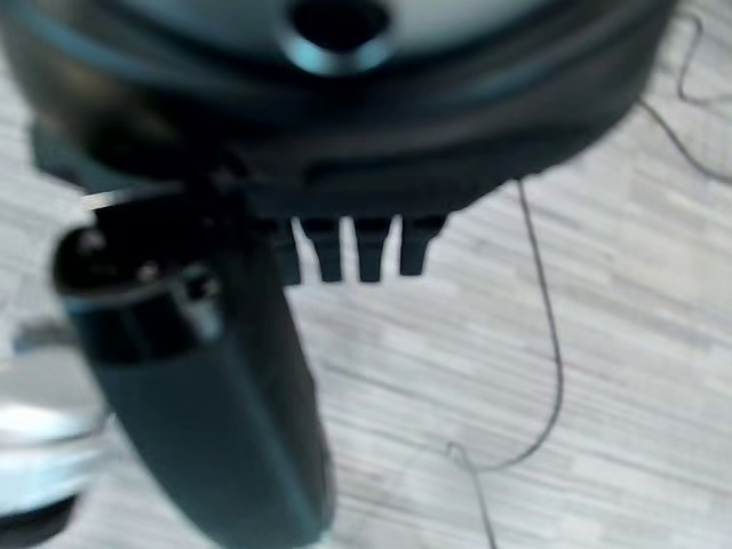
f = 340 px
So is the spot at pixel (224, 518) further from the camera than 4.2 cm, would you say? yes
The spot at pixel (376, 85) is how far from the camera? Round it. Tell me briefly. Maybe 5 cm.
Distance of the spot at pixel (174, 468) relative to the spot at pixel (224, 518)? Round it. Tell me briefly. Just about 2 cm.
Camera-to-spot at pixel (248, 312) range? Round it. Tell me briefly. Depth: 6 cm.
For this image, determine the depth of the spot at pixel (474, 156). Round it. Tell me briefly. Estimated at 6 cm.
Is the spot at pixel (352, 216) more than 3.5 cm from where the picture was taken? yes
